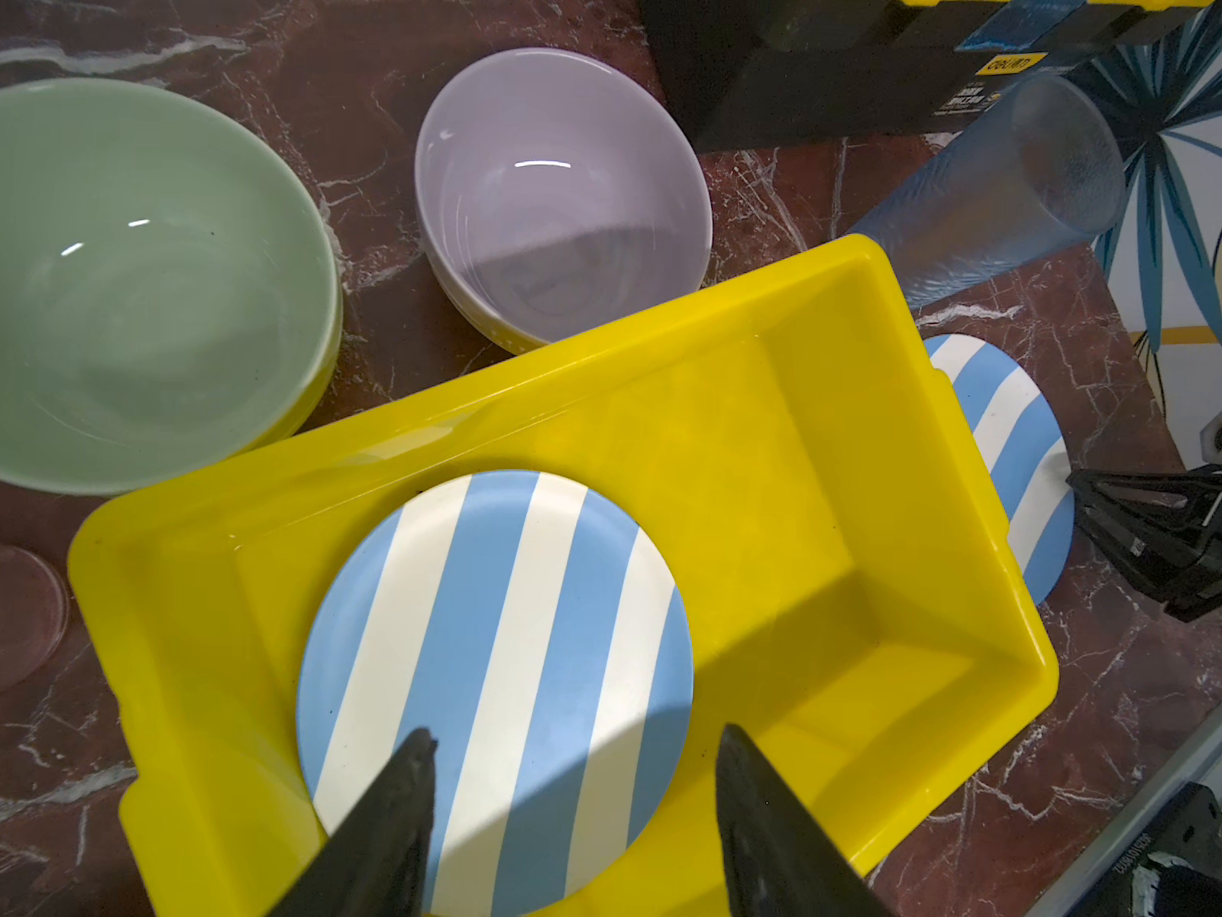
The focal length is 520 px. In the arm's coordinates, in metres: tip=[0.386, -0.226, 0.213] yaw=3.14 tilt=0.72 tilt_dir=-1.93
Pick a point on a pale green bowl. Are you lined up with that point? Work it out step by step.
Pale green bowl: pixel (80, 277)
Where the gripper would land if lowered straight down: (465, 634)
Offset right in the image ≈ -0.176 m
Offset up in the image ≈ 0.152 m
Image right, in the arm's axes = (cos(yaw), sin(yaw)) = (cos(3.14), sin(3.14)) = (-1.000, 0.002)
Image up, in the arm's axes = (-sin(yaw), cos(yaw)) = (-0.002, -1.000)
Move = offset right * image right + offset up * image up = -0.176 * (-1.000, 0.002) + 0.152 * (-0.002, -1.000) = (0.176, -0.152) m
Target = tip + move = (0.386, -0.226) + (0.176, -0.152) = (0.562, -0.378) m
Distance to move = sqrt(0.176^2 + (-0.152)^2) = 0.233 m
Lined up (within 0.02 m)? 0.233 >= 0.02, so no
